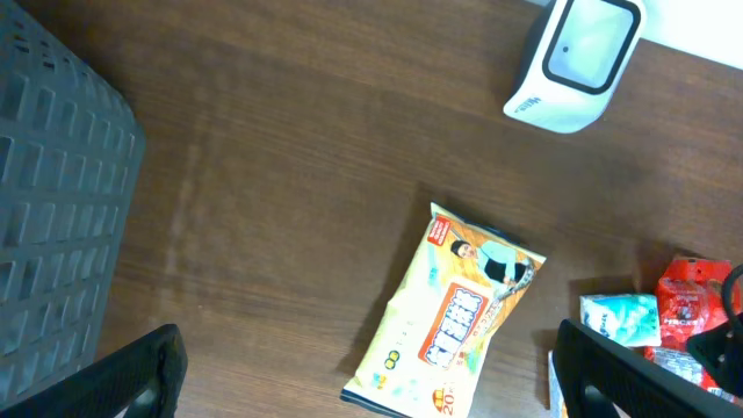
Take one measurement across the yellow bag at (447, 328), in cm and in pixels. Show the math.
Physical size ≈ 10.9 cm
Edge pixels: (389, 301), (487, 347)
Size in pixels = sqrt((487 - 389)^2 + (347 - 301)^2) = 108 px
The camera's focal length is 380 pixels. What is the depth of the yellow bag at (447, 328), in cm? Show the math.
Distance = focal length * physical size / size in pixels = 380 * 10.9 / 108 = 38.4 cm
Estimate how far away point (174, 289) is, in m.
0.39
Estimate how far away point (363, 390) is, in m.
0.39
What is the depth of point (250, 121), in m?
0.41
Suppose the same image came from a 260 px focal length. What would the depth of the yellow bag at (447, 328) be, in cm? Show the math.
Distance = focal length * physical size / size in pixels = 260 * 10.9 / 108 = 26.2 cm
